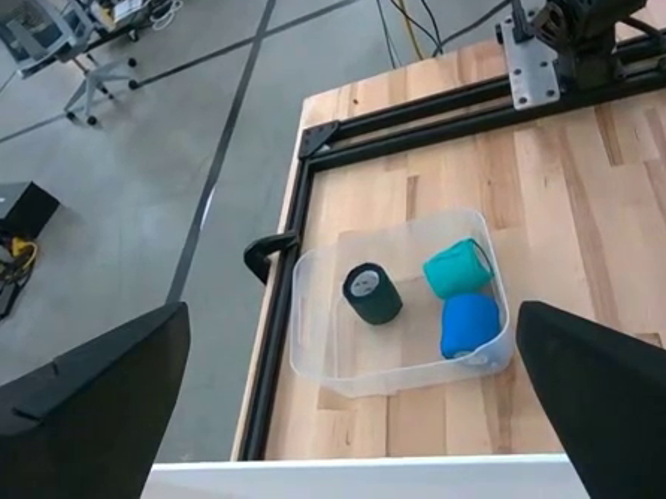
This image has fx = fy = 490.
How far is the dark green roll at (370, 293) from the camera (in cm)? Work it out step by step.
True size ≈ 6.4 cm
Edge pixels: (354, 267), (387, 321)
Size in pixels = √((387 - 354)² + (321 - 267)²) = 63 px
Depth = focal length · true size / size in pixels = 490 · 6.4 / 63 = 49.8 cm
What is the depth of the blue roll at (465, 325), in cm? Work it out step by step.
True size ≈ 4.8 cm
Edge pixels: (442, 325), (499, 325)
Size in pixels = 499 - 442 = 57 px
Depth = focal length · true size / size in pixels = 490 · 4.8 / 57 = 41.3 cm
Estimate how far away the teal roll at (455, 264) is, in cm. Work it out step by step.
True size ≈ 4.3 cm
Edge pixels: (448, 250), (469, 292)
Size in pixels = √((469 - 448)² + (292 - 250)²) = 47 px
Depth = focal length · true size / size in pixels = 490 · 4.3 / 47 = 44.8 cm
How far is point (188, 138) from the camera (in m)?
2.80
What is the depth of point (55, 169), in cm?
338.0
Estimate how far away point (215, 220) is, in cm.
226.6
